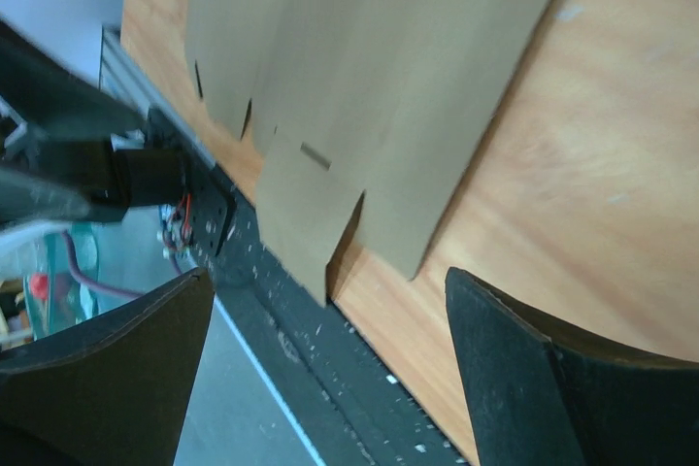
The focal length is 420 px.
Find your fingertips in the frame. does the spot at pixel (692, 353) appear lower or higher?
lower
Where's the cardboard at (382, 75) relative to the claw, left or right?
right
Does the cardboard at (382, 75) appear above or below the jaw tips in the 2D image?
above
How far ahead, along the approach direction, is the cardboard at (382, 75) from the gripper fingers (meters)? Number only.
0.144
